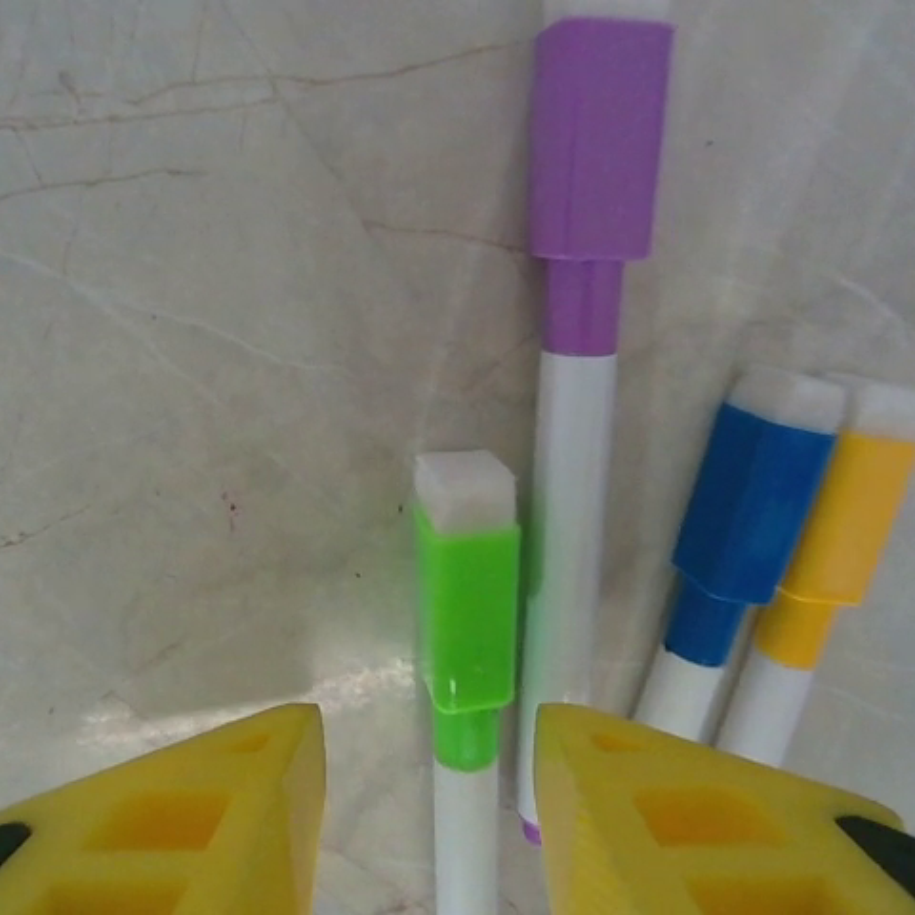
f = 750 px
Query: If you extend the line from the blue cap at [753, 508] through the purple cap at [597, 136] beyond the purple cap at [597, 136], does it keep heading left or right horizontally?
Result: left
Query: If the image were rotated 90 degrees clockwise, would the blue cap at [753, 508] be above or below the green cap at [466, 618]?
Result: below
